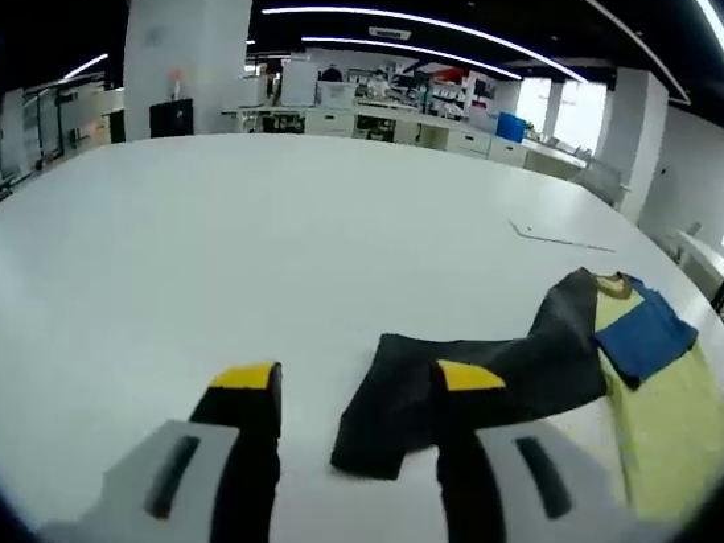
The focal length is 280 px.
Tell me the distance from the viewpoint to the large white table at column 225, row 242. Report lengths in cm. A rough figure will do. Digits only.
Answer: 31
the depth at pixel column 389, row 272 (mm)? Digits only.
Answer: 294
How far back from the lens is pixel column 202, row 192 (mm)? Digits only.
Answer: 431
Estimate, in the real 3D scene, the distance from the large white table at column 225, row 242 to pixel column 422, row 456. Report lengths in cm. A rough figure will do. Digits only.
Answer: 30
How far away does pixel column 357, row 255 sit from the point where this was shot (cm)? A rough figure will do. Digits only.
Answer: 32
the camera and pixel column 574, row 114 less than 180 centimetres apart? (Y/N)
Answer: N
